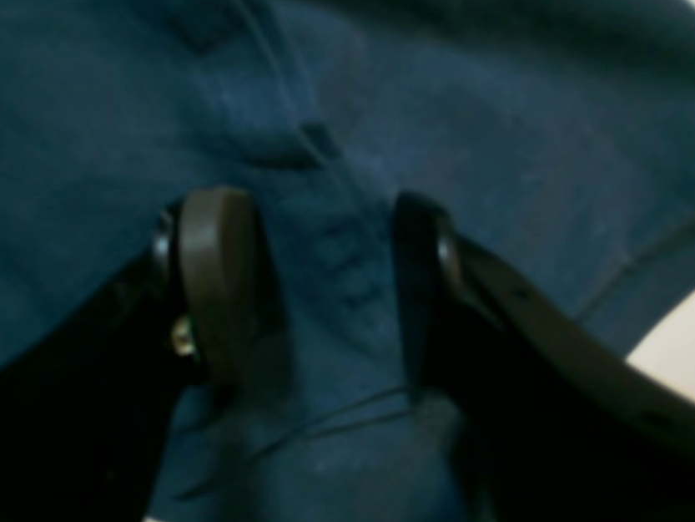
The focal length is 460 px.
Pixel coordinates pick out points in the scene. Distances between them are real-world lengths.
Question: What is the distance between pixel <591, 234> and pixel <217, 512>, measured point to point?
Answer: 134 millimetres

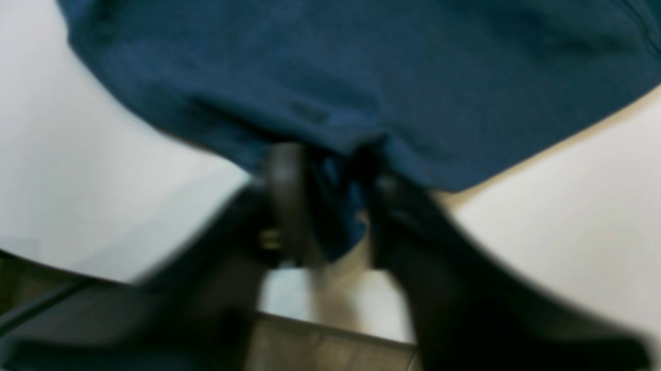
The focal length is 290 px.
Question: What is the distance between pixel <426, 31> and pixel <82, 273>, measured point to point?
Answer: 150 millimetres

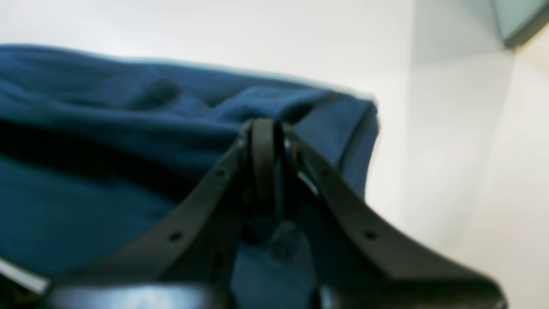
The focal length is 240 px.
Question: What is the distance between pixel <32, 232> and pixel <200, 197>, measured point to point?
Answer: 185 millimetres

